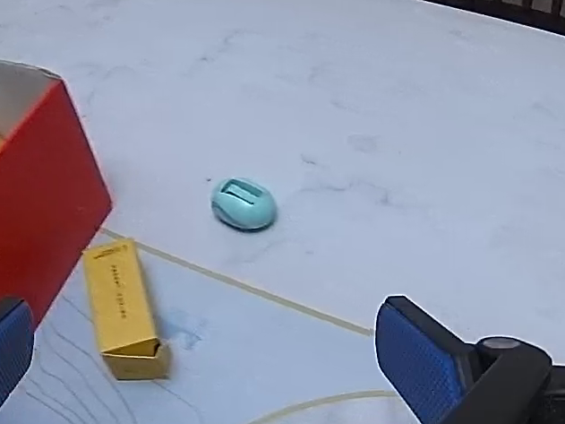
From this vantage point, how far off is the red-sided box at <40, 198>, in inches? Answer: 14.4 in.
From this vantage point, how far off is the small yellow box at <124, 327>, in inches? Answer: 13.2 in.
Tell me the width of the small yellow box at <124, 327> in the real world. I need it in inches. Answer: 1.2 in.
Please give distance of the red-sided box at <40, 198> from the small yellow box at <124, 327>. I need it in inches. Answer: 3.4 in.
